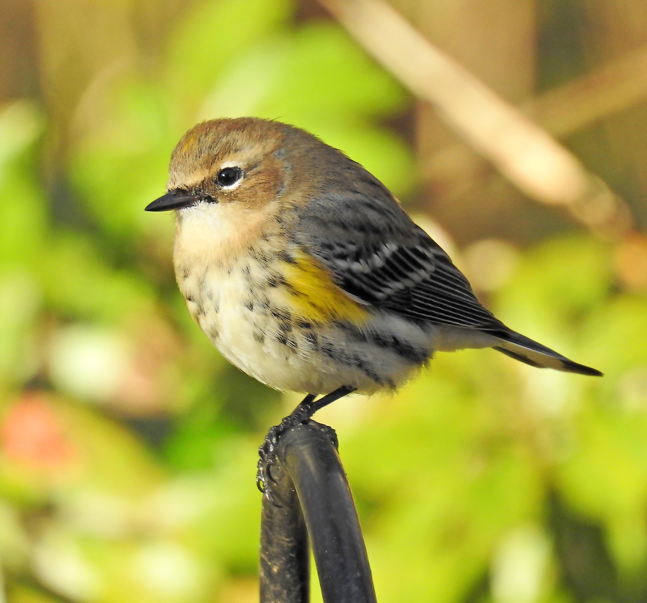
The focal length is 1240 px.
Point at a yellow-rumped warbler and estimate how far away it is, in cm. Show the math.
Location: (314, 270)
Endpoints: (172, 172), (599, 373)
Size in pixels = √((599 − 172)² + (373 − 172)²) = 472 px
Real size ≈ 12.0 cm
Depth = focal length × real size / size in pixels = 1240 × 12.0 / 472 = 31.5 cm
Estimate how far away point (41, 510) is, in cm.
38.2
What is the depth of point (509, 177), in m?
0.417
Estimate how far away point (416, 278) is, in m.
0.346
